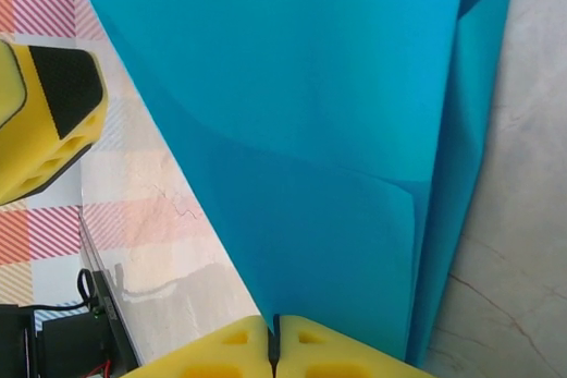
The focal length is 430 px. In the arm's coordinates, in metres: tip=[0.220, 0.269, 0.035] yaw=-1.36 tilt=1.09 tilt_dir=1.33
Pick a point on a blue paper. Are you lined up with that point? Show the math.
Blue paper: at (286, 43)
Where the gripper would land if it went straight down: (367, 315)
Gap right in the picture ~ 0.000 m
Gap up in the picture ~ 0.064 m
Picture right, in the arm's axes = (cos(yaw), sin(yaw)) = (cos(-1.36), sin(-1.36)) = (0.209, -0.978)
Picture up, in the arm's axes = (-sin(yaw), cos(yaw)) = (0.978, 0.209)
Move = gap right * picture right + gap up * picture up = 0.000 * (0.209, -0.978) + 0.064 * (0.978, 0.209) = (0.063, 0.013) m
Goal = tip + move = (0.220, 0.269) + (0.063, 0.013) = (0.283, 0.282) m
Length of the move = sqrt(0.063**2 + 0.013**2) = 0.064 m
Lined up (within 0.02 m)? 0.064 >= 0.02, so no
